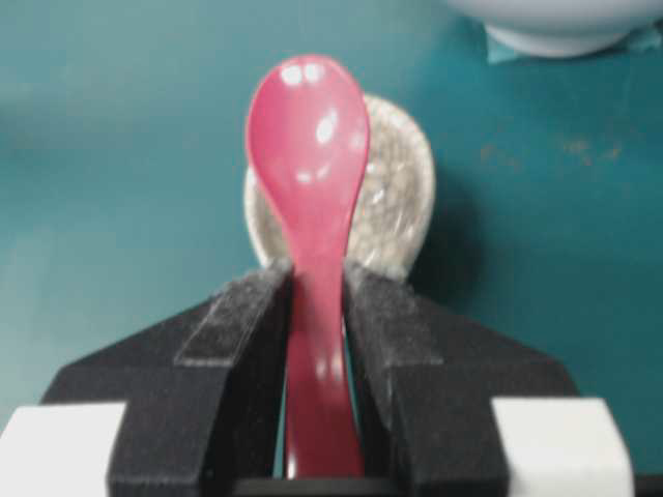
From the camera's viewpoint, the farther of the surface at x=575, y=457 and the surface at x=496, y=195 is the surface at x=496, y=195.
From the lens, the surface at x=472, y=118 is about 25.5 centimetres away.
Comparing the surface at x=179, y=242 and the surface at x=462, y=344, the more distant object is the surface at x=179, y=242.
